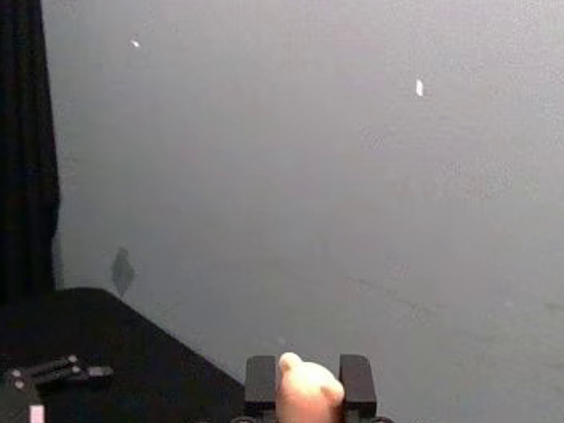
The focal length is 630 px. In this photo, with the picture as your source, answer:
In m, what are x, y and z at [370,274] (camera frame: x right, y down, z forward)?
(0.079, 0.056, 0.569)

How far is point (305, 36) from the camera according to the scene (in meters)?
0.57

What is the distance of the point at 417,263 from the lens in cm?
52.9

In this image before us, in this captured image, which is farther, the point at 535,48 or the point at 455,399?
the point at 455,399

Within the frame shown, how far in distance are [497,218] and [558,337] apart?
0.09 m

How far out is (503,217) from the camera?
1.521 feet

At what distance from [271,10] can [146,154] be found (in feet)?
0.96

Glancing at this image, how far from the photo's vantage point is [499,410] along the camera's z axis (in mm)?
497

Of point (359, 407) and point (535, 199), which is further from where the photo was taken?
point (535, 199)

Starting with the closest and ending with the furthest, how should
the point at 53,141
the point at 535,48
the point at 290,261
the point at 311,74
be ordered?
1. the point at 535,48
2. the point at 311,74
3. the point at 290,261
4. the point at 53,141

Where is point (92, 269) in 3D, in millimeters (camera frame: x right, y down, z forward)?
(-296, 90, 988)

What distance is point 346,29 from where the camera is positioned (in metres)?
0.54

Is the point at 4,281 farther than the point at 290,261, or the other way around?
the point at 4,281

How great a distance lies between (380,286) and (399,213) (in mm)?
72

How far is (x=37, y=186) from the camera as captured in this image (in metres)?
1.01

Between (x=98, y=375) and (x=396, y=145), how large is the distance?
298 mm

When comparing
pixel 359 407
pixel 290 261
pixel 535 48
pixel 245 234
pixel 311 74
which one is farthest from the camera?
pixel 245 234

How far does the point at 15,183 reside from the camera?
0.99 metres

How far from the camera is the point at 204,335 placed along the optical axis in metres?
0.79

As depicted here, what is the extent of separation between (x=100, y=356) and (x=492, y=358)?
0.48 m

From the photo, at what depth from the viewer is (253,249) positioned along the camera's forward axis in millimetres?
684

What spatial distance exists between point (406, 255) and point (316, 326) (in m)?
0.14

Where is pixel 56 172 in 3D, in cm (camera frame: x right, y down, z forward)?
(-36.5, -6.4, 101.8)
